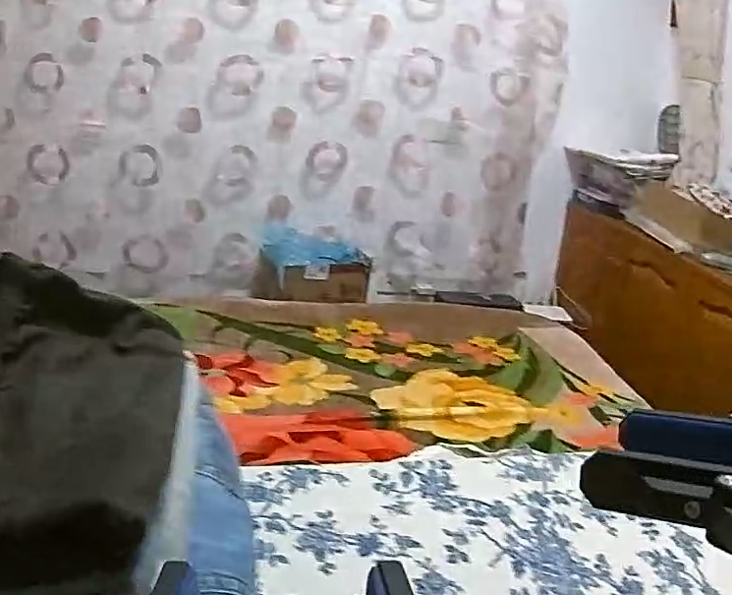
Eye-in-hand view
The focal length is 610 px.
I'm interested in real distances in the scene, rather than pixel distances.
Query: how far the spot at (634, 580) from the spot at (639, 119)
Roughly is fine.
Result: Estimated: 2.3 metres.
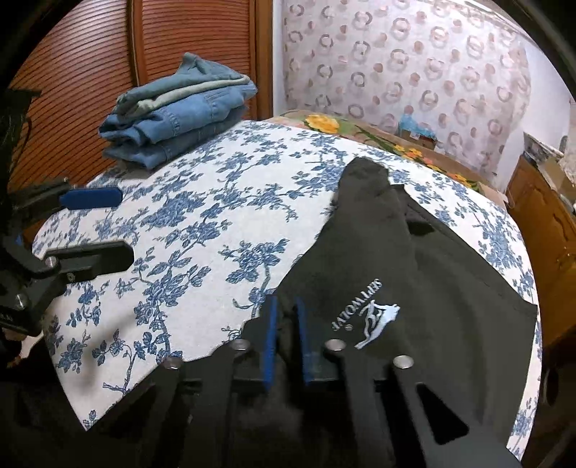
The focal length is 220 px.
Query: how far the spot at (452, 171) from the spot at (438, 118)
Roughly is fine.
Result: Estimated: 0.9 metres.
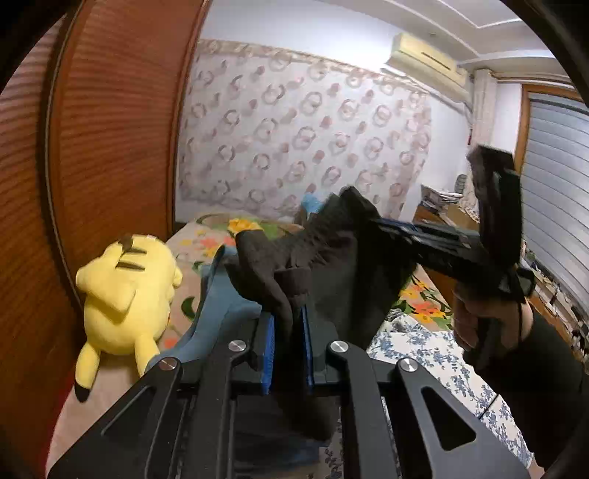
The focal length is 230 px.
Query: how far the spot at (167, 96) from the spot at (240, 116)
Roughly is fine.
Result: Estimated: 1.0 metres.
